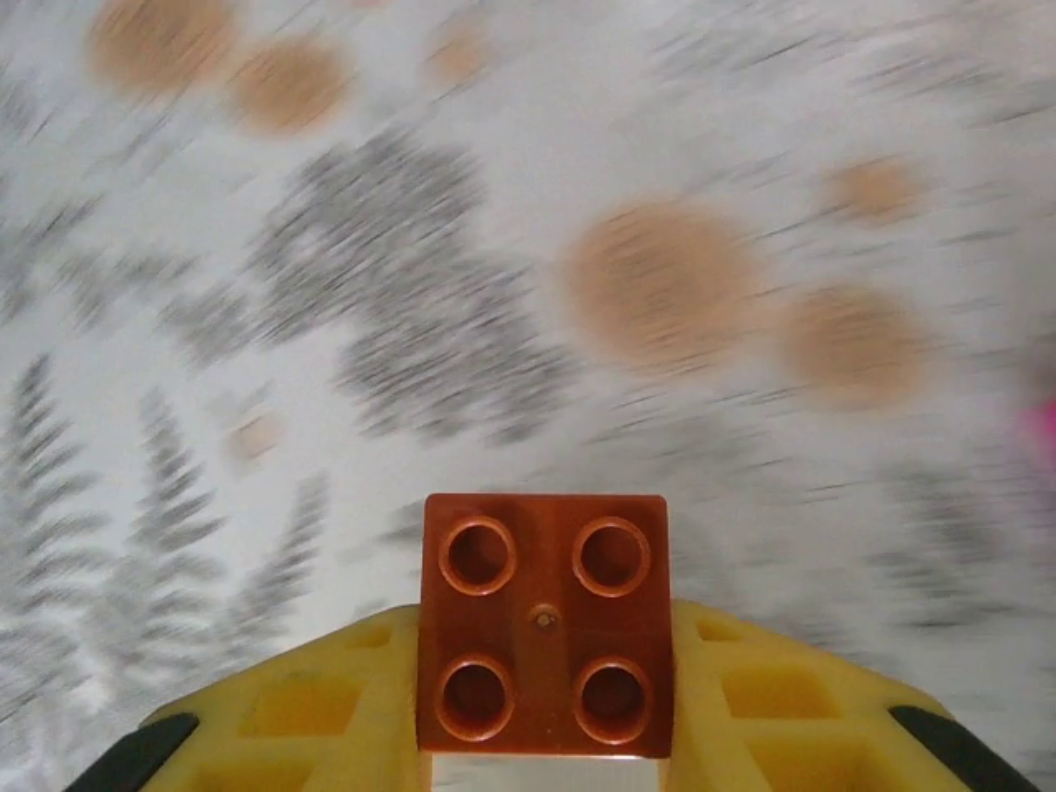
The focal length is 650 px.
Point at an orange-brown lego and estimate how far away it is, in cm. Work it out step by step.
Location: (545, 627)
Endpoints: (544, 753), (547, 496)
Apparent size = √((547 - 544)² + (753 - 496)²) = 257 px
Actual size ≈ 3.0 cm
Depth = focal length × actual size / apparent size = 650 × 3.0 / 257 = 7.6 cm
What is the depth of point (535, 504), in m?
0.082
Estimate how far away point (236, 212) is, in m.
0.151
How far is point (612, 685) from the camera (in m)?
0.077
